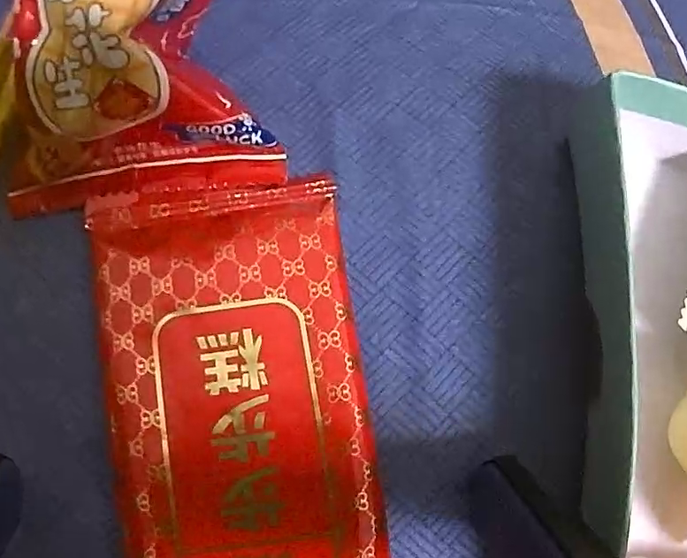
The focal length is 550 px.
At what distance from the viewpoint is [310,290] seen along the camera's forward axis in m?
0.118

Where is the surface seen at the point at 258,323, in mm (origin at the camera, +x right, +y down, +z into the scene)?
(-18, 9, 113)

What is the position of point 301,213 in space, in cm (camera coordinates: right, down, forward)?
(-1.0, -1.5, 12.5)

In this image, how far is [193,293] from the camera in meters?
0.114

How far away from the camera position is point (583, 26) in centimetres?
16.6

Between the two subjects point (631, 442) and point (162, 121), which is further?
point (162, 121)

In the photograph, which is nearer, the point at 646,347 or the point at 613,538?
the point at 613,538

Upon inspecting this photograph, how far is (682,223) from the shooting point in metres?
0.139

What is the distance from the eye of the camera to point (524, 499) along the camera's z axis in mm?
90

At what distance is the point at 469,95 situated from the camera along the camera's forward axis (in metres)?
0.150

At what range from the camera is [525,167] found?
0.143 m

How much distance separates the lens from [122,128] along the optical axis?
0.113 meters

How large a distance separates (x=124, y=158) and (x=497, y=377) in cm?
10.4

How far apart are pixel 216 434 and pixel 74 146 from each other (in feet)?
0.245

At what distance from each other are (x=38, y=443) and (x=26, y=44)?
9.3 centimetres

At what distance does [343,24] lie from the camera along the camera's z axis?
15.5 centimetres

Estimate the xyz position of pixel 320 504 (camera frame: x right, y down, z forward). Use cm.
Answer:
(-0.3, 4.5, 10.2)

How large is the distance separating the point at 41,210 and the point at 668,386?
17.3 centimetres

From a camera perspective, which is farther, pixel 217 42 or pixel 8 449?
pixel 217 42

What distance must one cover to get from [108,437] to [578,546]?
10.0 centimetres

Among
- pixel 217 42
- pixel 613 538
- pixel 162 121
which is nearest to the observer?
pixel 613 538

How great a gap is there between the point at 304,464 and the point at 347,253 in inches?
2.02

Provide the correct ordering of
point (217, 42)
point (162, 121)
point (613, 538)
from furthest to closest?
point (217, 42) > point (162, 121) > point (613, 538)
